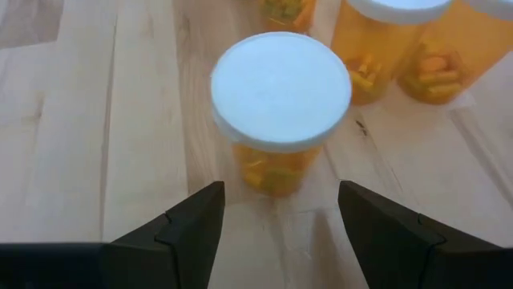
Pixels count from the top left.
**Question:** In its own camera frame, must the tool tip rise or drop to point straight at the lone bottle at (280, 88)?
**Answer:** Up

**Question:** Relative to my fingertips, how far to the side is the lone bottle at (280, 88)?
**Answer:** 3 mm left

